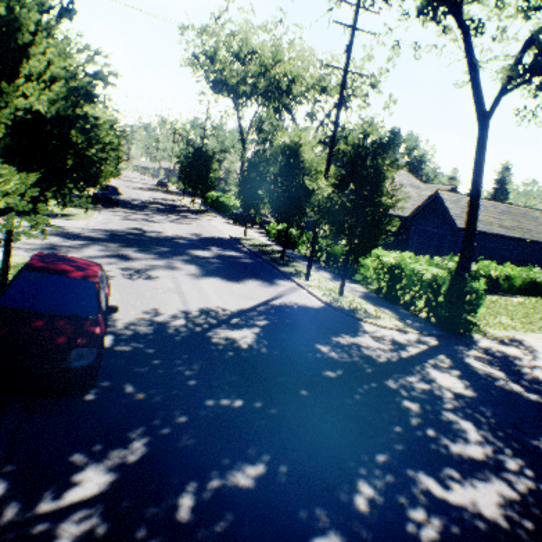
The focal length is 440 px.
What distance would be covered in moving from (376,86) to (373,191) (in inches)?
793

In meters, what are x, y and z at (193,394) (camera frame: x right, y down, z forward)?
(-1.38, 2.17, 8.11)

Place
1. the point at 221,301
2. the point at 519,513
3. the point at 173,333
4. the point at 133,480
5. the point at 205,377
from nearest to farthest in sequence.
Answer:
the point at 133,480 → the point at 519,513 → the point at 205,377 → the point at 173,333 → the point at 221,301

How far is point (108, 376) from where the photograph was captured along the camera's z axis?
8252 millimetres

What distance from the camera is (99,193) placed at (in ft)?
119

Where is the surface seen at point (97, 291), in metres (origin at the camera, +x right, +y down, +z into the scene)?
(-3.24, 0.36, 8.42)

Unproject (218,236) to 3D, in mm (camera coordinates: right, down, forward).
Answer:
(-3599, -2460, 30294)

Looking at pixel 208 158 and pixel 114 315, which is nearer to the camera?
pixel 114 315

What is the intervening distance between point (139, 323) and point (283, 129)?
1914 inches

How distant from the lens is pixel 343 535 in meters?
5.40

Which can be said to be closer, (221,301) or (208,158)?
(221,301)

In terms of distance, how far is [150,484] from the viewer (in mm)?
5713

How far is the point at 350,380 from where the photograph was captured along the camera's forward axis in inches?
388

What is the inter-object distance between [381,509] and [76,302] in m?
5.86

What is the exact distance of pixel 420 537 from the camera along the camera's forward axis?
5.58 meters

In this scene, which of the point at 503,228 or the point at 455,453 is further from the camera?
the point at 503,228

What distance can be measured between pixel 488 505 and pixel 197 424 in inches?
172

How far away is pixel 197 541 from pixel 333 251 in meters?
19.6

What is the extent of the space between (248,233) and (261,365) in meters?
24.8

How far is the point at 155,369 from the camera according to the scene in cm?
883

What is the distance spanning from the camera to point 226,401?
8061 mm

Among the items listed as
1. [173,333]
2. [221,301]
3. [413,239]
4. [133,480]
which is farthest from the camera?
[413,239]

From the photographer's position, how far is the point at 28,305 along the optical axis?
758 centimetres
